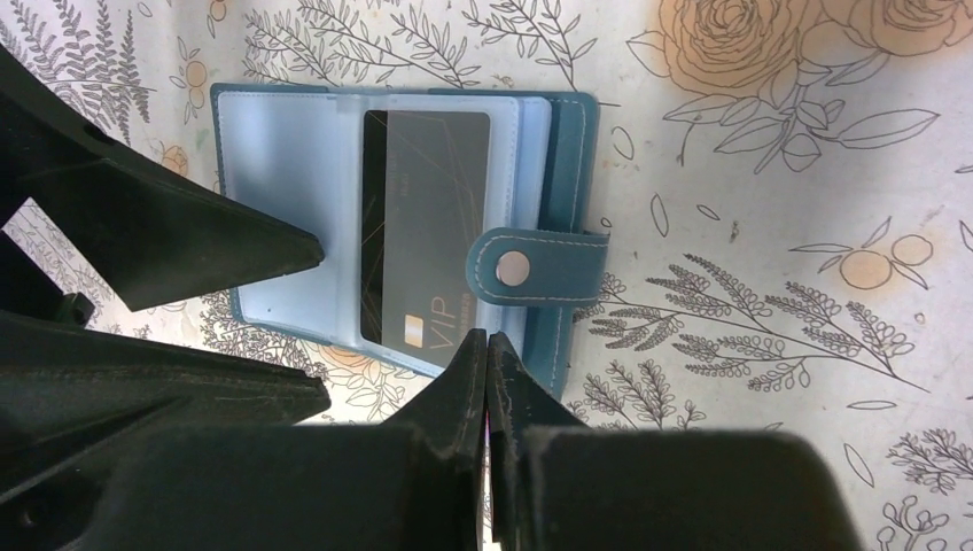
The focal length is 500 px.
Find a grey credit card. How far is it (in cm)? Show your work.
Position in the image: (427, 146)
Edge pixels: (420, 359), (427, 111)
Apparent size = √((427 - 420)² + (359 - 111)²) = 248 px
Real size ≈ 8.5 cm
Depth = focal length × real size / apparent size = 500 × 8.5 / 248 = 17.1 cm
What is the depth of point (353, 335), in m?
0.197
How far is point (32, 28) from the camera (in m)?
0.255
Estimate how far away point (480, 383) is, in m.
0.101
